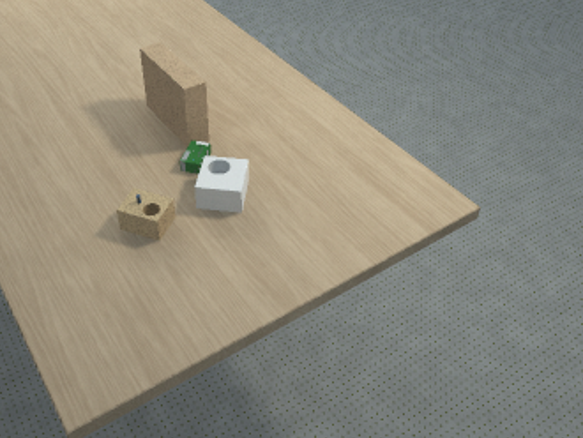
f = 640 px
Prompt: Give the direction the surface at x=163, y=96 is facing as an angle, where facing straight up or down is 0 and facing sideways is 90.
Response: about 90 deg

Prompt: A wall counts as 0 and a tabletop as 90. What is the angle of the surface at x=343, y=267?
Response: about 89 deg

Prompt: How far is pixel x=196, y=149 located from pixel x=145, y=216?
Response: about 21.3cm

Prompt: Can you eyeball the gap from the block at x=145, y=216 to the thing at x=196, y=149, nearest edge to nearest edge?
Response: about 11.5cm

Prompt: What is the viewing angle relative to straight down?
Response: about 45 deg

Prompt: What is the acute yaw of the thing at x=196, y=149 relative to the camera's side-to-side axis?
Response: about 77 deg

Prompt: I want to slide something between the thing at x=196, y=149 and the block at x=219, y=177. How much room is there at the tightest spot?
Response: about 1.3cm

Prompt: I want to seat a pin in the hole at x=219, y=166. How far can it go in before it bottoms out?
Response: about 2.6cm

